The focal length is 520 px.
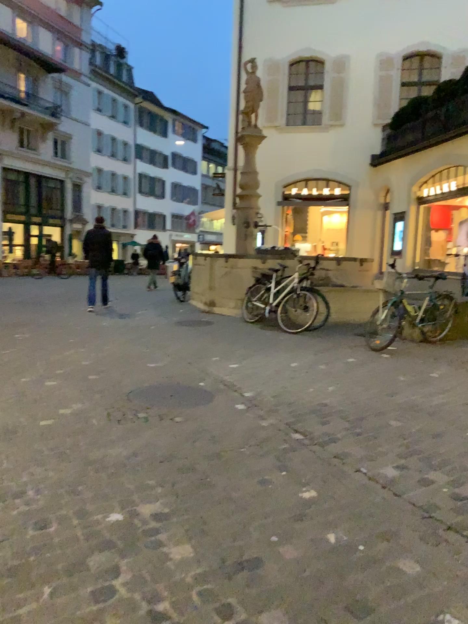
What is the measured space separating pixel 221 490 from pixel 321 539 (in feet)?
2.07

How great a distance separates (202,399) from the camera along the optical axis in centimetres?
438

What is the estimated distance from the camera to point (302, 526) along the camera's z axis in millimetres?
2426

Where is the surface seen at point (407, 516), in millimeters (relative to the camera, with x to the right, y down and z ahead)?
(864, 1050, 2559)

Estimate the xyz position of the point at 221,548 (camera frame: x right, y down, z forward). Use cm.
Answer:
(-5, 104, 221)

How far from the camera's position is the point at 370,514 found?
2572mm

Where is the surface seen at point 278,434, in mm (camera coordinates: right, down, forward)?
(318, 912, 3654)

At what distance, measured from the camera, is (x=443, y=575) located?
2.11m

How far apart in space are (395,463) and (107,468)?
1743 millimetres

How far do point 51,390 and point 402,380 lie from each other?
3.23 metres

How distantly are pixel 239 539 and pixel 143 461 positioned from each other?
0.97 m

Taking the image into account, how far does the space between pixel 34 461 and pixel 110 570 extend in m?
1.18

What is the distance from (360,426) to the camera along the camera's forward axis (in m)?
3.83

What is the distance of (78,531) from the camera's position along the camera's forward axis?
2.29 meters

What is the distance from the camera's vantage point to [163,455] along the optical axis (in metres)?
3.16

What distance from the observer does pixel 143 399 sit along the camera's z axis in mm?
4289

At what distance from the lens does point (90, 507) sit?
2500 millimetres
